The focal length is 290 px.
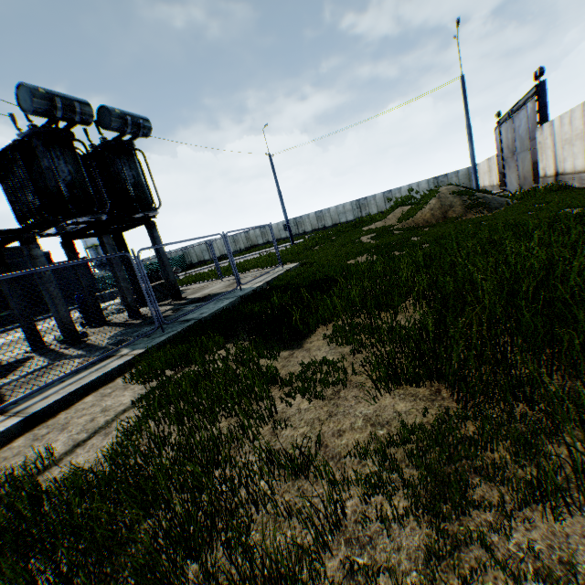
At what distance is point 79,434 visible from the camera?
3859mm

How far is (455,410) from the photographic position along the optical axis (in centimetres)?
252

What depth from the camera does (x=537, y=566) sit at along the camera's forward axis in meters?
1.41

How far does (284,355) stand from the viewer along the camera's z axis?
4594 mm

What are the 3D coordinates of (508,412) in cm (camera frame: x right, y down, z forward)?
(169, 94, 229)

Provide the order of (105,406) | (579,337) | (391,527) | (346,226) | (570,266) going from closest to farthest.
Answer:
1. (391,527)
2. (579,337)
3. (570,266)
4. (105,406)
5. (346,226)

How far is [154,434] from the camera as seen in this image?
310 cm

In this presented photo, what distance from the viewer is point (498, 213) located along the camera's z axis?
40.8 ft

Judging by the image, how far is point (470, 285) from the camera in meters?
4.32

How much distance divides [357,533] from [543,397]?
1.81 m

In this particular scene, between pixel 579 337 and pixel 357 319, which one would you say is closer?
pixel 579 337

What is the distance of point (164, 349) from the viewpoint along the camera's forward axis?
579 centimetres

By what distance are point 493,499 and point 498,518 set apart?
263mm

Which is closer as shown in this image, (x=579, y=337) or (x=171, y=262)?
(x=579, y=337)

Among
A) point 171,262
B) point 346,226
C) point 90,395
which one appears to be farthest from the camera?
point 171,262

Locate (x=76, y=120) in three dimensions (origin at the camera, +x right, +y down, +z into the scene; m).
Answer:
(-6.89, -5.49, 9.32)

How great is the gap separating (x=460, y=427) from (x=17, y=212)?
1334 centimetres

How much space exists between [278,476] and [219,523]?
1.67ft

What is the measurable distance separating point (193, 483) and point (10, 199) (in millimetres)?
12424

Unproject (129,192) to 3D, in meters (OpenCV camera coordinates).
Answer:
(-6.47, -3.97, 11.59)

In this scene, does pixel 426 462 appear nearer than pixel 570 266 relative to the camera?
Yes

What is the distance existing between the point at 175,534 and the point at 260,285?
367 inches

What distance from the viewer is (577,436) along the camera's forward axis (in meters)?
2.00
